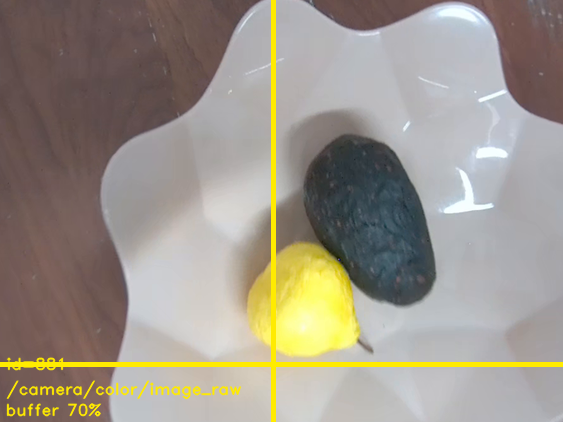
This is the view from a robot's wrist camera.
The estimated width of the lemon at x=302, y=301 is 5.3 centimetres.
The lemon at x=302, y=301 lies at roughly 19.8 centimetres from the camera.
